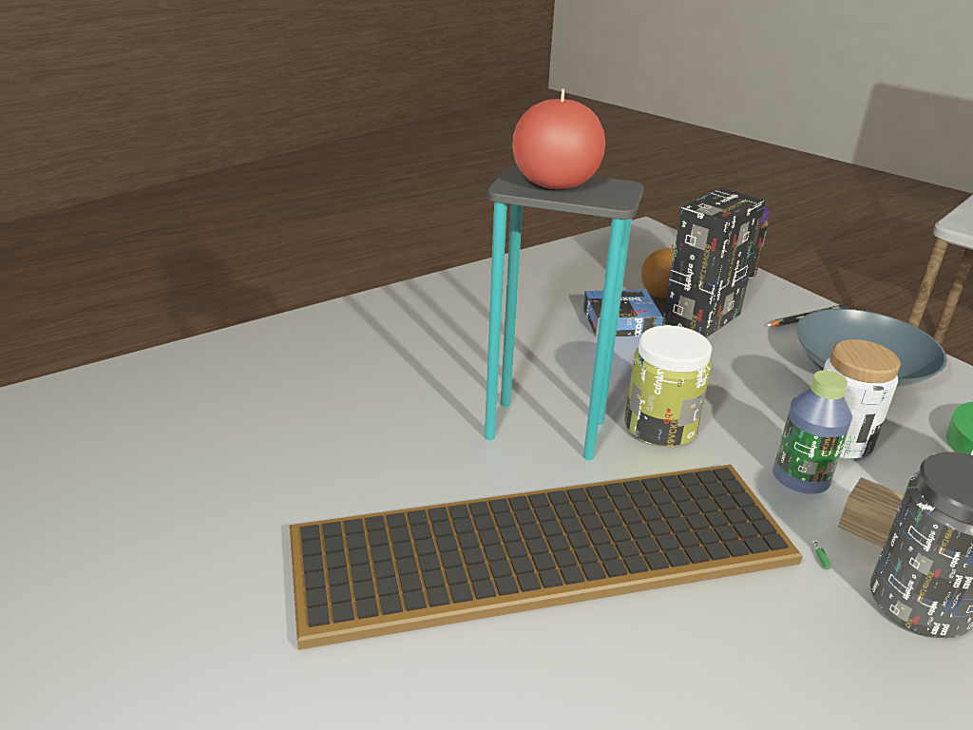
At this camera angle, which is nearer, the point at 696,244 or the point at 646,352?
the point at 646,352

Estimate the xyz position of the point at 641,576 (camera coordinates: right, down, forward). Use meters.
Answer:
(0.130, 0.178, 0.695)

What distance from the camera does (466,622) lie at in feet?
2.182

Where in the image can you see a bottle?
(813,435)

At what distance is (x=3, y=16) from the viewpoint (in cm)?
265.6

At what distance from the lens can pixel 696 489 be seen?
78.9cm

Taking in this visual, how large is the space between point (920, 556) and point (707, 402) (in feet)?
1.100

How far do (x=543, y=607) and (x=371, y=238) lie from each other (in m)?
2.351

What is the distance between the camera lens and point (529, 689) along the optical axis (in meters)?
0.614

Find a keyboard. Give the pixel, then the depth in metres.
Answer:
(526, 552), 0.710 metres

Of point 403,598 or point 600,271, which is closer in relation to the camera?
point 403,598

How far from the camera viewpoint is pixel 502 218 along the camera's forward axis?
0.740m

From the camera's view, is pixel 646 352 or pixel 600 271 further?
pixel 600 271

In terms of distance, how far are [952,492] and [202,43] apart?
322.7 centimetres

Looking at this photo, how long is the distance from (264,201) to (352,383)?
2.397m

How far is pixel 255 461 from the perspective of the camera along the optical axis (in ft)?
2.715

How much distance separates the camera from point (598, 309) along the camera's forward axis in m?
1.071

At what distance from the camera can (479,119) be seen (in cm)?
422.0

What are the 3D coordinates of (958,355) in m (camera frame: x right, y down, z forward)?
(1.336, -0.028, 2.344)
